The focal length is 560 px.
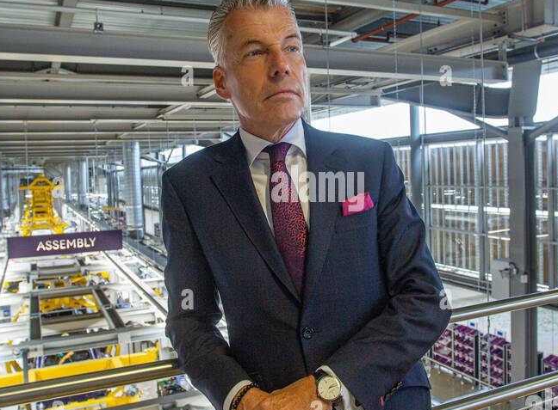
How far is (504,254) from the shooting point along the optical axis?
32.0ft

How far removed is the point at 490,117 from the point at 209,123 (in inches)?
226

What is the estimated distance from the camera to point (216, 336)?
1002mm

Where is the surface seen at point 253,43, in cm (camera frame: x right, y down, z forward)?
(-4, -29, 102)

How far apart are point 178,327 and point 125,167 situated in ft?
40.4

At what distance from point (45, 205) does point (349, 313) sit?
9206 millimetres

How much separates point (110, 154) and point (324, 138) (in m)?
14.7

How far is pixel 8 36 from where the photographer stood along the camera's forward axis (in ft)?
13.1

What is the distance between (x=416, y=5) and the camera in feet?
14.7

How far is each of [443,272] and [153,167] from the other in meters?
6.60

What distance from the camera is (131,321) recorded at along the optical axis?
627cm

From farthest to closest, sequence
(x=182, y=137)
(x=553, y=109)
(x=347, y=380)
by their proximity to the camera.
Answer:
(x=182, y=137)
(x=553, y=109)
(x=347, y=380)

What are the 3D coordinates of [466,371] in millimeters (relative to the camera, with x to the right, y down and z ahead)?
(3551, 3159, 10256)

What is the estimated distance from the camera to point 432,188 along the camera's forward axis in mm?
10843

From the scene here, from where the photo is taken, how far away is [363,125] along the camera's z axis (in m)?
9.29

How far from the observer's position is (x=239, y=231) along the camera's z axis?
98 cm

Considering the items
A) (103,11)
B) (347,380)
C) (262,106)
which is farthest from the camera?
(103,11)

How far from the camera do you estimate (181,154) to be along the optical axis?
12306 mm

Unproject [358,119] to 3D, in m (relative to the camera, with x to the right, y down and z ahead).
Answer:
(1.41, -1.48, 9.80)

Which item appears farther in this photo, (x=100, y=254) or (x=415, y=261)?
(x=100, y=254)

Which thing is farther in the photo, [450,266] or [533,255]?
[450,266]

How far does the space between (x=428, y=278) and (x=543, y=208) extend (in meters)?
10.6

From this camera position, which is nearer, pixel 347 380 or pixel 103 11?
pixel 347 380
